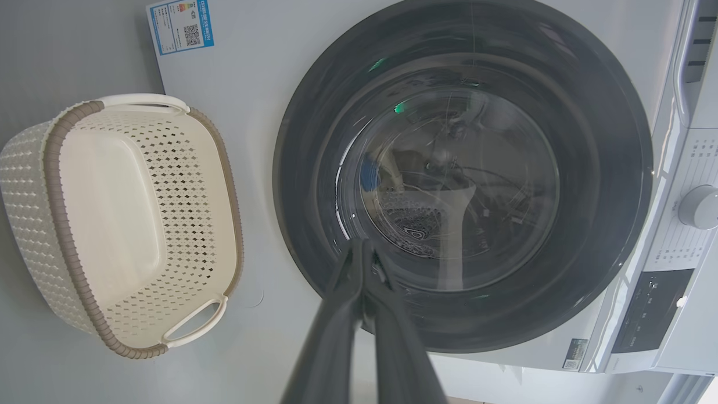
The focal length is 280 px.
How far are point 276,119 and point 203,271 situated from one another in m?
0.254

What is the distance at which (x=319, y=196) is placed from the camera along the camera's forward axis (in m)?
0.402

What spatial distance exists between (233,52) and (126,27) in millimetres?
170

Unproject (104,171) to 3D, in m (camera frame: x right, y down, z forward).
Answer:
(-0.344, -0.041, 0.371)

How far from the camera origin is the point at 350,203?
43.0 centimetres

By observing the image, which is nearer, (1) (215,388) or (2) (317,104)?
(2) (317,104)

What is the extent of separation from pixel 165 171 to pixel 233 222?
12.2 cm

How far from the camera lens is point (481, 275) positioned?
0.409 meters

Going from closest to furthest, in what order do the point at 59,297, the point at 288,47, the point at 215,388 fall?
the point at 59,297, the point at 288,47, the point at 215,388

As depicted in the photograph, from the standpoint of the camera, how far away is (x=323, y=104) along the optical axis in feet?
1.108

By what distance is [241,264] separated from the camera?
436 millimetres

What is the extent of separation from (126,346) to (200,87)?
1.086 ft

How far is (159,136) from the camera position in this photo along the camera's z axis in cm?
38.9

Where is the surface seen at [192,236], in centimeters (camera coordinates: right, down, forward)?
(-25.8, 5.4, 43.1)

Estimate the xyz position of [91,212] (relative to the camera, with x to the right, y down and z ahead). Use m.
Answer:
(-0.352, 0.013, 0.358)

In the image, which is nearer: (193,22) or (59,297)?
(59,297)

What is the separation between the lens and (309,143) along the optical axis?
360 mm

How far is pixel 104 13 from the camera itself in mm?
374

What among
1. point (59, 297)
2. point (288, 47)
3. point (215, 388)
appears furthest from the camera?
point (215, 388)

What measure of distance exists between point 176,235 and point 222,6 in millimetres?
327

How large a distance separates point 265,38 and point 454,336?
0.464 m

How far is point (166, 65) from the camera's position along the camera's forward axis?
0.393 m
